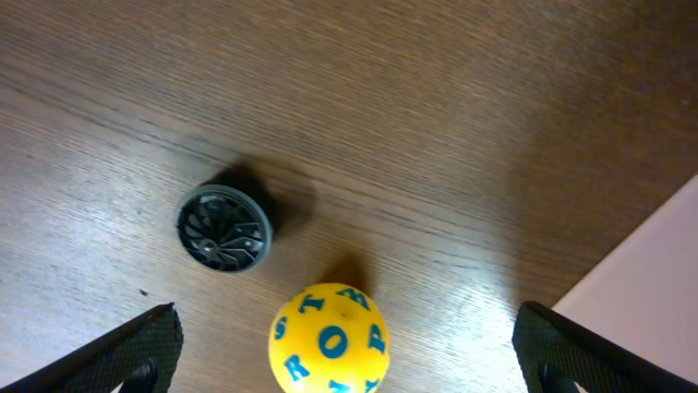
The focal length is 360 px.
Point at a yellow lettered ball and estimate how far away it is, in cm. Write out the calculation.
Location: (326, 341)
Opposite edges: (269, 338), (388, 338)
Apparent size = 388 − 269 = 119 px
True size ≈ 6.0 cm
Distance from the camera = focal length × true size / apparent size = 360 × 6.0 / 119 = 18.2 cm
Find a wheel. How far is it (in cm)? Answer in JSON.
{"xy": [225, 227], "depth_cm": 18.1}
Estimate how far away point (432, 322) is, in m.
0.22
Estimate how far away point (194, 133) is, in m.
0.19
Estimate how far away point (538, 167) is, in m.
0.17
